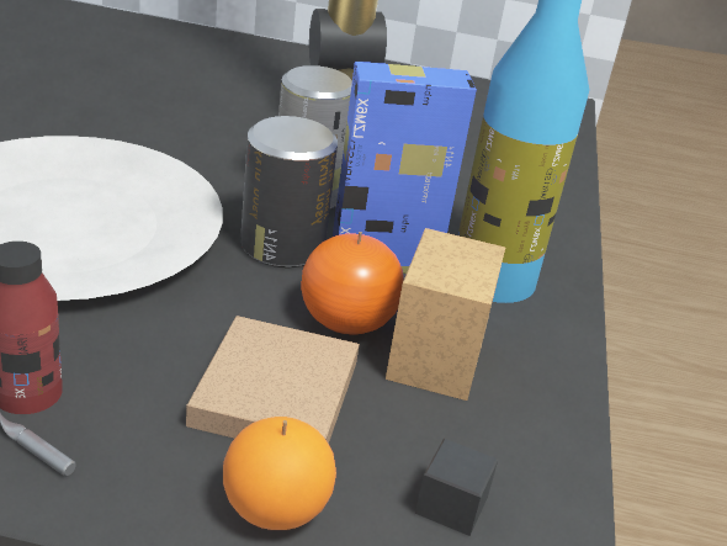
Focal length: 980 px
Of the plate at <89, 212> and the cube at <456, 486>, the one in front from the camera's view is the cube.
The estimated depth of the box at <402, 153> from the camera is 0.786 m.
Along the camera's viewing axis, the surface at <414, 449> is 0.675 m out.
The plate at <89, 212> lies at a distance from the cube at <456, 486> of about 0.438 m.
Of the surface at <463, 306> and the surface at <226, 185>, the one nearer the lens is the surface at <463, 306>.
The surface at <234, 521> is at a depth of 0.602 m.
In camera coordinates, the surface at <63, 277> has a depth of 0.774 m.
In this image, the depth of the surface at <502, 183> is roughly 0.777 m.
